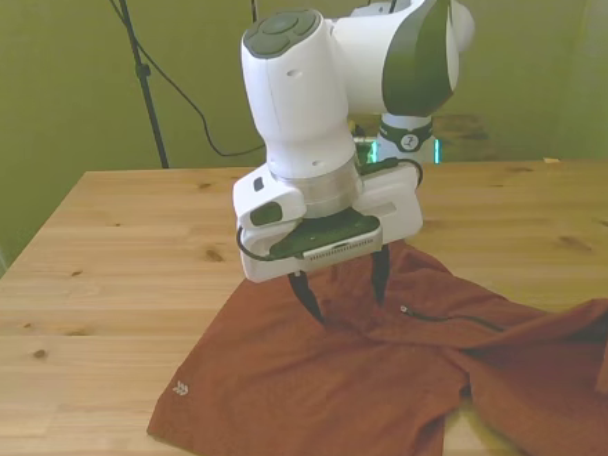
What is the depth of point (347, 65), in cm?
50.5
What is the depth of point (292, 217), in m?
0.523
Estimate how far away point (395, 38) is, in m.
0.487
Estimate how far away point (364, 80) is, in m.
0.504
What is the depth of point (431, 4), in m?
0.506
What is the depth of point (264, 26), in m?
0.457
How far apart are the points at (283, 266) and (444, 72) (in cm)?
25.4
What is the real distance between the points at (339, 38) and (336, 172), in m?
0.128
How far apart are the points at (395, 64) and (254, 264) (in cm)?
24.7
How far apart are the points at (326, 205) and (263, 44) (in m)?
0.158
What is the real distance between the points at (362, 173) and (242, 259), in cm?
15.1
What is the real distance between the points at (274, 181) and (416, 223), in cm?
16.6
